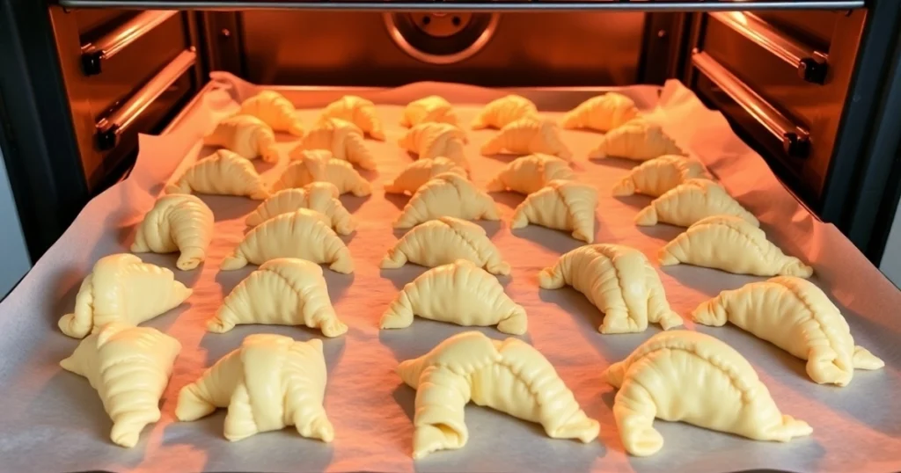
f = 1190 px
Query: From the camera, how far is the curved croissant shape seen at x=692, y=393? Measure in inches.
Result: I'd say 21in.
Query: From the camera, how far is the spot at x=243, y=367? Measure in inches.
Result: I'd say 20in.
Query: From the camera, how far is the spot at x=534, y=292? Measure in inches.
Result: I'd say 25in.
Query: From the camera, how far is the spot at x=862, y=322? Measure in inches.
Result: I'd say 24in.
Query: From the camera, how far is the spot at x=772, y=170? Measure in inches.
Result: I'd say 29in.
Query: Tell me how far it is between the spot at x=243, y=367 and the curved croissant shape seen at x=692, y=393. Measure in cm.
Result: I get 20cm.
